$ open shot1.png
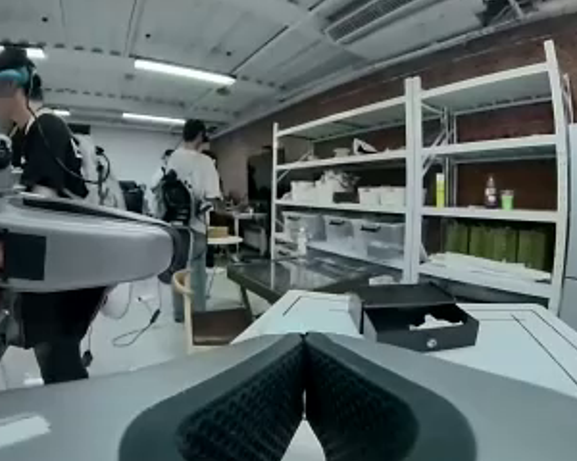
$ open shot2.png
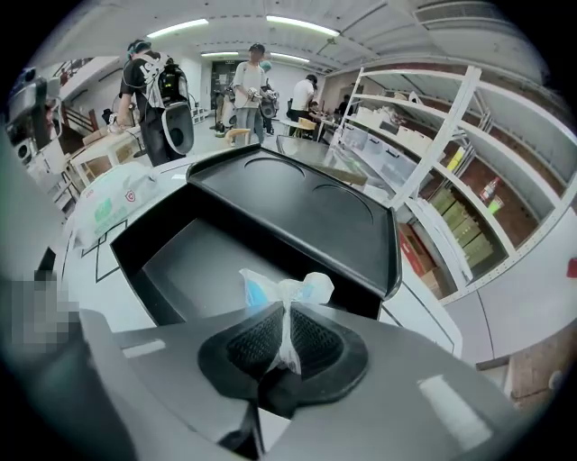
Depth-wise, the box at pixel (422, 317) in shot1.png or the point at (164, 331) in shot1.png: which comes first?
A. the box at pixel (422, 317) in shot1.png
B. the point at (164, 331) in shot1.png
A.
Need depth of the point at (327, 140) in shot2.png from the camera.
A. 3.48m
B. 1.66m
A.
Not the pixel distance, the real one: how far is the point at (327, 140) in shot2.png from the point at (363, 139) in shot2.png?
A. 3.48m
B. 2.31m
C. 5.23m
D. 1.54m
B.
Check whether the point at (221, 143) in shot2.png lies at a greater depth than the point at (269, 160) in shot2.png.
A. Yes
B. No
A.
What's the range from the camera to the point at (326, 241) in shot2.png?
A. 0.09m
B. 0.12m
B.
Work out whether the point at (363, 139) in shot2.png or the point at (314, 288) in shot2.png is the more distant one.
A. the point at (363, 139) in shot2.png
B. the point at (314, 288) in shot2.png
A.
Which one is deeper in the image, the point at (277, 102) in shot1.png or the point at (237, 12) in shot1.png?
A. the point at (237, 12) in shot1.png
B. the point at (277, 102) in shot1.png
B.
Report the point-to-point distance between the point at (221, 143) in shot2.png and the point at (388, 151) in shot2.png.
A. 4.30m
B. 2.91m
B.
